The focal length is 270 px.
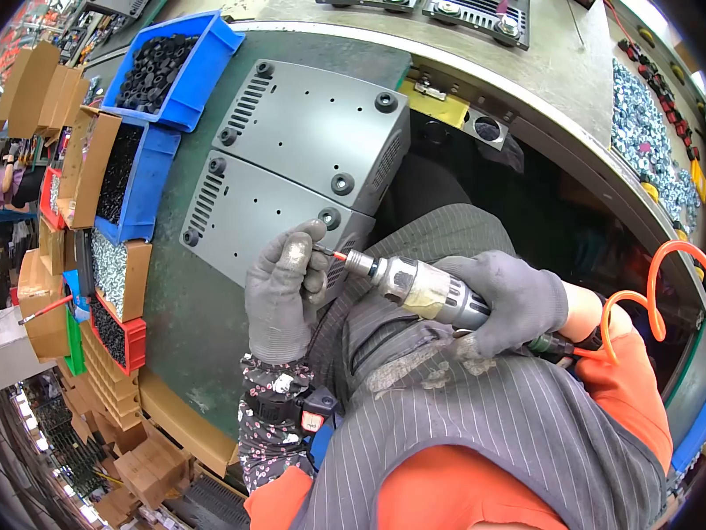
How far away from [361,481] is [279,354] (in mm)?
138

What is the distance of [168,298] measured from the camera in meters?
0.397

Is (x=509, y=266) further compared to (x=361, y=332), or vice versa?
(x=361, y=332)

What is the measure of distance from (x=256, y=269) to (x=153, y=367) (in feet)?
1.516

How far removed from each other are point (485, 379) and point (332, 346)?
29.6cm

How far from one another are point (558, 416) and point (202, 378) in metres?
0.512

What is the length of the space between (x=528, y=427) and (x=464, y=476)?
65 mm

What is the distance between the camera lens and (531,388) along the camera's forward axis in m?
0.181

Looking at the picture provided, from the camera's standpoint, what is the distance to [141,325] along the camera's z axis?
41.5cm

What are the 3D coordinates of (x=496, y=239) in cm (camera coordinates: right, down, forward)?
(25.7, -4.8, 43.5)

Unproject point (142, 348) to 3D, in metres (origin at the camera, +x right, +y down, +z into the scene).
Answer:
(-0.451, 0.177, 0.432)

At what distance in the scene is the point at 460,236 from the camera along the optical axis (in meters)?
0.420

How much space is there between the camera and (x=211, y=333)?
0.375 m

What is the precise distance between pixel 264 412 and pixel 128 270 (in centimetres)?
34.8

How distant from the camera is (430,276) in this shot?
207mm

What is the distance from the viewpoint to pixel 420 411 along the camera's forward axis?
193 millimetres

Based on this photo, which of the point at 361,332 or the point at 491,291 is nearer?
the point at 491,291

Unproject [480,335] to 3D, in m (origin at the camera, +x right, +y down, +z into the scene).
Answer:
(0.099, 0.053, 0.188)

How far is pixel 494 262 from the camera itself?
20.2 cm

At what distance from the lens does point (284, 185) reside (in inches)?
12.05
